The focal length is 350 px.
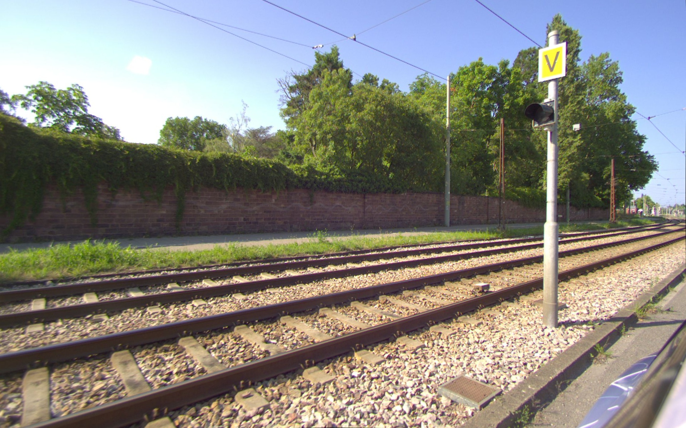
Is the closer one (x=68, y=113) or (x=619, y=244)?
(x=68, y=113)

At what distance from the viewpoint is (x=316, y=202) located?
18011 mm

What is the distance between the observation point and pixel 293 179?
54.2ft

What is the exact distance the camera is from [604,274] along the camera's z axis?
27.3 feet

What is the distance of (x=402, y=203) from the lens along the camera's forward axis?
2252cm

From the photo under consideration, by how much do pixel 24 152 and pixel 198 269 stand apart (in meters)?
7.01

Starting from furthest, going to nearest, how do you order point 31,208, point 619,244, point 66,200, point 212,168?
point 619,244 > point 212,168 > point 66,200 > point 31,208

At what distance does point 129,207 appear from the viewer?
1259 centimetres

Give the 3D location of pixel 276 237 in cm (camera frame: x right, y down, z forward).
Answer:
(-254, 109, 1452)

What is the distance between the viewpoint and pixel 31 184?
34.8 feet

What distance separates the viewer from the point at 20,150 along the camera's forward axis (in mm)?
10440

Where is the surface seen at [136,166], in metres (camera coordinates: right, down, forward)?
(-7.07, -1.46, 12.40)

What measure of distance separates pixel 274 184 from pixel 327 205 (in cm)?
354

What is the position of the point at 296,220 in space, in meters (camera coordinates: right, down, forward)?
(-2.06, 0.52, 17.29)

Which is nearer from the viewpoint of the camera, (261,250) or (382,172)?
(261,250)

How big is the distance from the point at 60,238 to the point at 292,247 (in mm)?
7471

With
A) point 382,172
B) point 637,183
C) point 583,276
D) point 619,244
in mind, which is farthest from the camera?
point 637,183

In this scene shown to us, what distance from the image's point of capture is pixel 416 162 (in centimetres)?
2192

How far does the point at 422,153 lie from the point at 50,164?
60.1ft

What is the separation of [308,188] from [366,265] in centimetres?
867

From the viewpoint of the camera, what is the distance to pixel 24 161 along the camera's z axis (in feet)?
34.2

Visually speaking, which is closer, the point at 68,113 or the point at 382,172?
the point at 68,113

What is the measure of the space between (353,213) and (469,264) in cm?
1044
